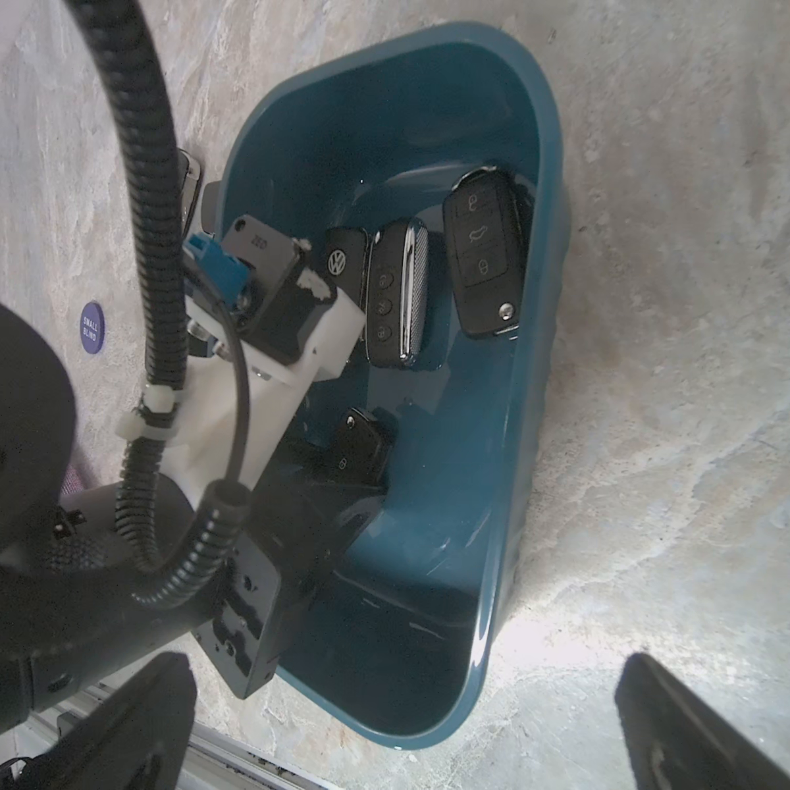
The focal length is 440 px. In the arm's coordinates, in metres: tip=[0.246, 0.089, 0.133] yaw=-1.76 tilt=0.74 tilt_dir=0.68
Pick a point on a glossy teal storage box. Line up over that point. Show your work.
Glossy teal storage box: pixel (360, 141)
Going straight down, the gripper lands at: (562, 538)
Error right in the image ≈ -0.087 m
Error up in the image ≈ 0.174 m
Image right, in the arm's axes = (cos(yaw), sin(yaw)) = (cos(-1.76), sin(-1.76)) = (-0.188, -0.982)
Image up, in the arm's axes = (-sin(yaw), cos(yaw)) = (0.982, -0.188)
Move = error right × image right + error up × image up = -0.087 × (-0.188, -0.982) + 0.174 × (0.982, -0.188) = (0.187, 0.053) m
New position = tip + move = (0.246, 0.089) + (0.187, 0.053) = (0.433, 0.142) m
Length of the move = √(0.187² + 0.053²) = 0.194 m
Lined up before the move (within 0.02 m)? 0.194 ≥ 0.02, so no
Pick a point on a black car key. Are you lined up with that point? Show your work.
Black car key: pixel (478, 209)
Going straight down, the gripper lands at: (562, 538)
Error right in the image ≈ -0.030 m
Error up in the image ≈ 0.133 m
Image right, in the arm's axes = (cos(yaw), sin(yaw)) = (cos(-1.76), sin(-1.76)) = (-0.188, -0.982)
Image up, in the arm's axes = (-sin(yaw), cos(yaw)) = (0.982, -0.188)
Move = error right × image right + error up × image up = -0.030 × (-0.188, -0.982) + 0.133 × (0.982, -0.188) = (0.136, 0.004) m
New position = tip + move = (0.246, 0.089) + (0.136, 0.004) = (0.382, 0.093) m
Length of the move = √(0.136² + 0.004²) = 0.136 m
Lined up (within 0.02 m)? 0.136 ≥ 0.02, so no
